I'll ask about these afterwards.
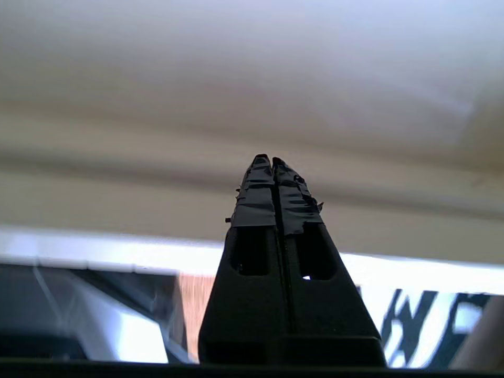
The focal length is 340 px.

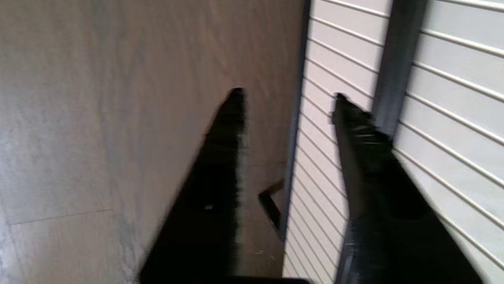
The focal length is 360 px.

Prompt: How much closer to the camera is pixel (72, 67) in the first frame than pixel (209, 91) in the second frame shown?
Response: 28.6 cm

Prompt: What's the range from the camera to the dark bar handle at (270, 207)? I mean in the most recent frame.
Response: 58.1 cm

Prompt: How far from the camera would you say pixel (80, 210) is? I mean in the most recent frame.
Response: 51.2 cm

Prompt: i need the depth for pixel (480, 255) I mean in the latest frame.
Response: 20.6 cm

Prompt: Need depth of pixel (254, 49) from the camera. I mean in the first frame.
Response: 21.1 cm

